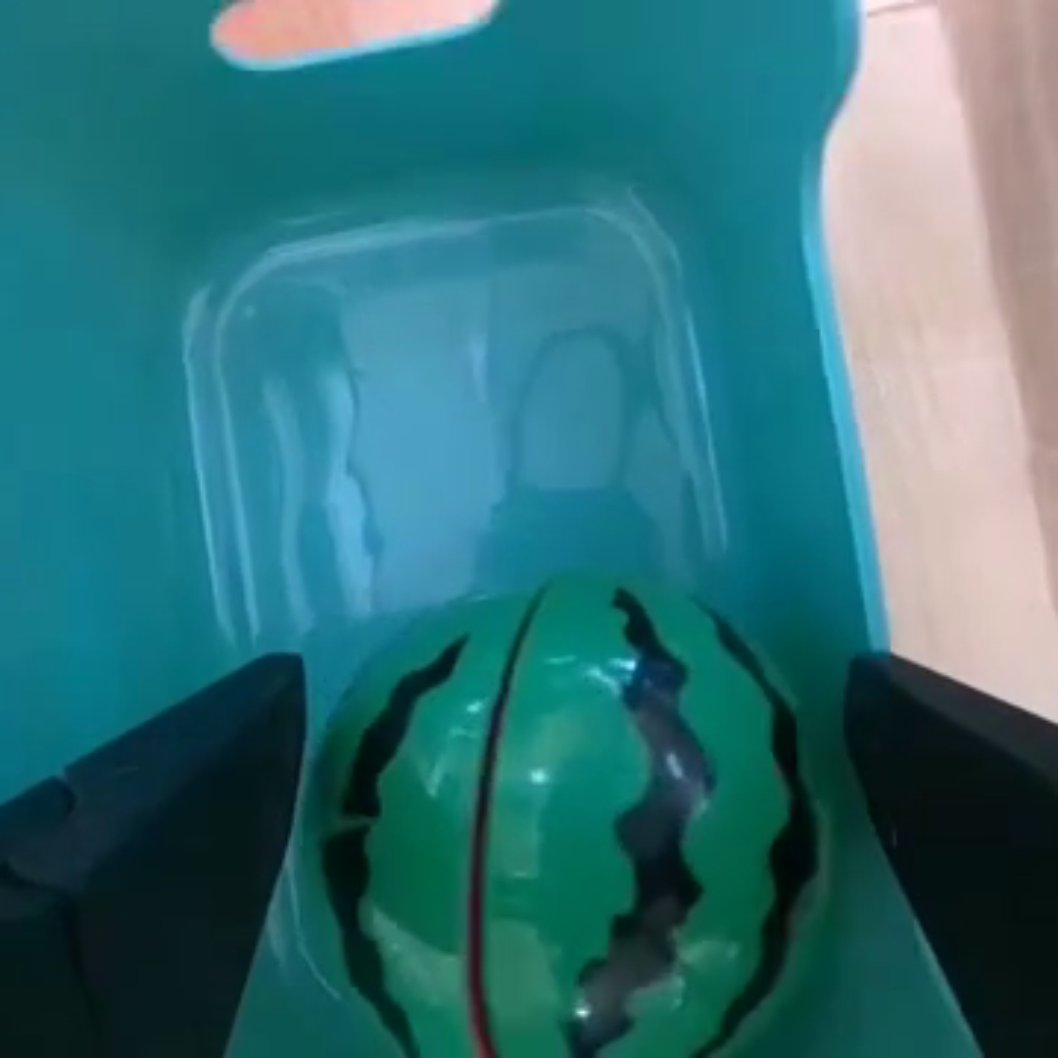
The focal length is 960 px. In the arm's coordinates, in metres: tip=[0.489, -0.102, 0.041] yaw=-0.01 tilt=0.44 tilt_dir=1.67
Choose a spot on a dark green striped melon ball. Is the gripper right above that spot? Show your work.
Dark green striped melon ball: pixel (574, 824)
Going straight down, the gripper lands at: (586, 703)
Offset right in the picture ≈ -0.002 m
Offset up in the picture ≈ -0.009 m
Picture right, in the arm's axes = (cos(yaw), sin(yaw)) = (cos(-0.01), sin(-0.01)) = (1.000, -0.010)
Picture up, in the arm's axes = (-sin(yaw), cos(yaw)) = (0.010, 1.000)
Move = offset right × picture right + offset up × picture up = -0.002 × (1.000, -0.010) + (-0.009) × (0.010, 1.000) = (-0.002, -0.009) m
Goal = tip + move = (0.489, -0.102) + (-0.002, -0.009) = (0.487, -0.111) m
Length of the move = √((-0.002)² + (-0.009)²) = 0.009 m
Lined up (within 0.02 m)? 0.009 < 0.02, so yes
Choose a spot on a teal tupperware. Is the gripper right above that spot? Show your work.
Teal tupperware: pixel (19, 442)
Going straight down, the gripper lands at: (586, 703)
Offset right in the picture ≈ -0.068 m
Offset up in the picture ≈ 0.032 m
Picture right, in the arm's axes = (cos(yaw), sin(yaw)) = (cos(-0.01), sin(-0.01)) = (1.000, -0.010)
Picture up, in the arm's axes = (-sin(yaw), cos(yaw)) = (0.010, 1.000)
Move = offset right × picture right + offset up × picture up = -0.068 × (1.000, -0.010) + 0.032 × (0.010, 1.000) = (-0.068, 0.033) m
Goal = tip + move = (0.489, -0.102) + (-0.068, 0.033) = (0.421, -0.069) m
Length of the move = √((-0.068)² + 0.033²) = 0.076 m
Lined up (within 0.02 m)? 0.076 ≥ 0.02, so no
